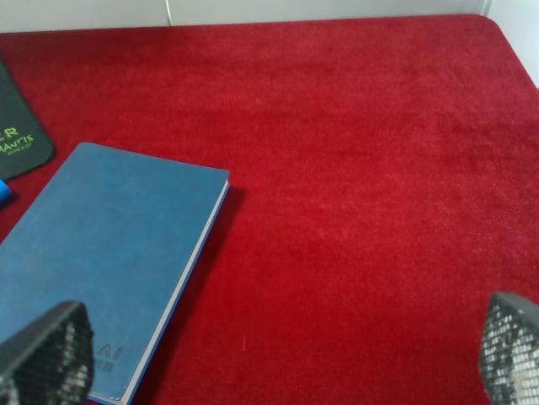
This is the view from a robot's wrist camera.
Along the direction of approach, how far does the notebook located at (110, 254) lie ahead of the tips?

Around 26.9 centimeters forward.

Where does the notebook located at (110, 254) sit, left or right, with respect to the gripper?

Pretty sure it's left.

